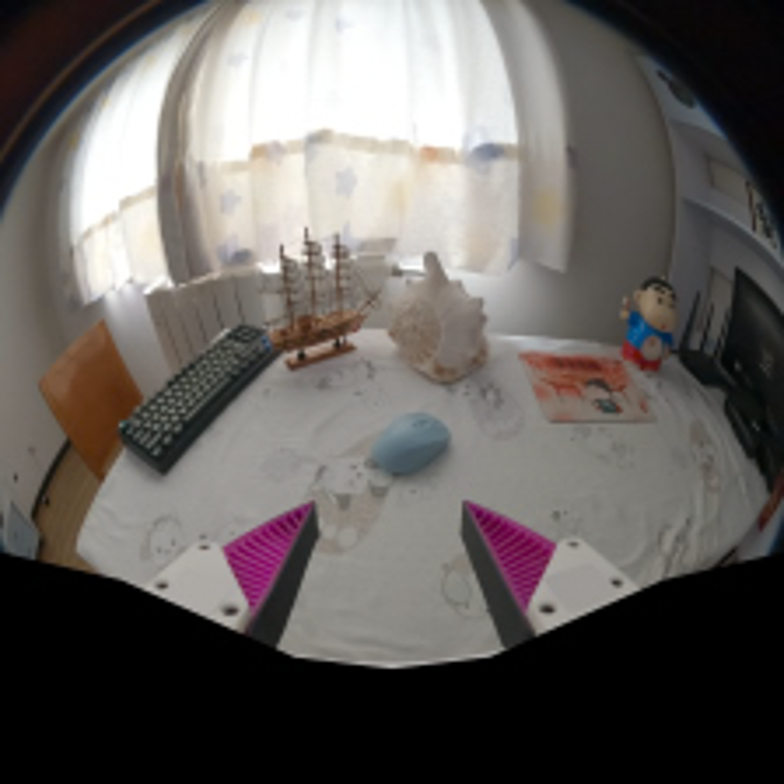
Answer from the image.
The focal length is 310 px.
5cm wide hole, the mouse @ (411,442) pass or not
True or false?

False

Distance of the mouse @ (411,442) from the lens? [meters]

Around 0.342m.

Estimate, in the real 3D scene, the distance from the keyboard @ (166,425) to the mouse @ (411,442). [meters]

The distance is about 0.337m.

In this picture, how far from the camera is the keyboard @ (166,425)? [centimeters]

33.8cm or so.

